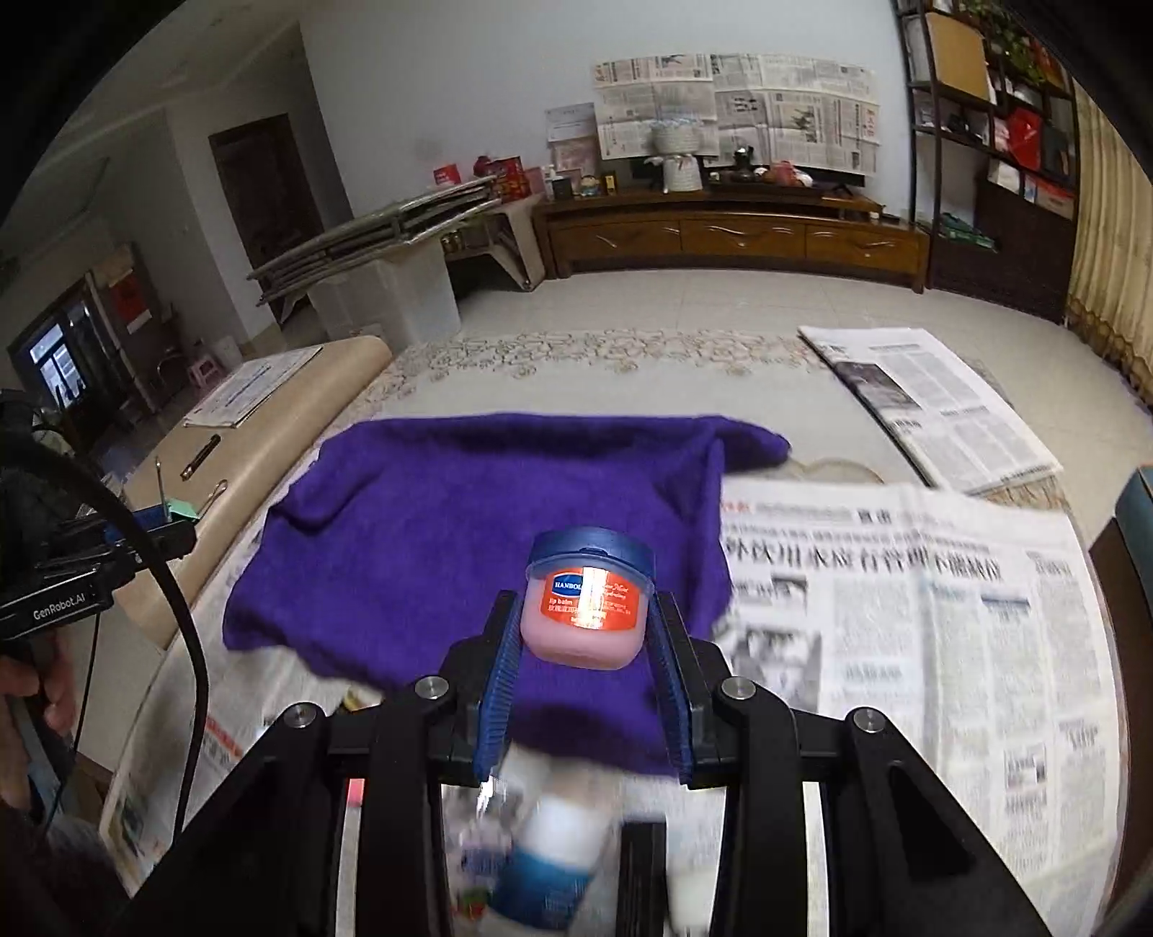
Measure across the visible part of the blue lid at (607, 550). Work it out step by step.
Actual span ≈ 3.3 cm
Endpoints: (533, 542), (654, 556)
Span in pixels = √((654 − 533)² + (556 − 542)²) = 122 px
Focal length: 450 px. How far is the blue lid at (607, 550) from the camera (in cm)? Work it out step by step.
Depth = focal length × actual span / span in pixels = 450 × 3.3 / 122 = 12.2 cm
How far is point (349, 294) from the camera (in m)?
1.325
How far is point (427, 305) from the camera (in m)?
1.479
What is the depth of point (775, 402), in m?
0.356
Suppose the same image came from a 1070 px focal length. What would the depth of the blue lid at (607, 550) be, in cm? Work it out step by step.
Depth = focal length × actual span / span in pixels = 1070 × 3.3 / 122 = 28.9 cm
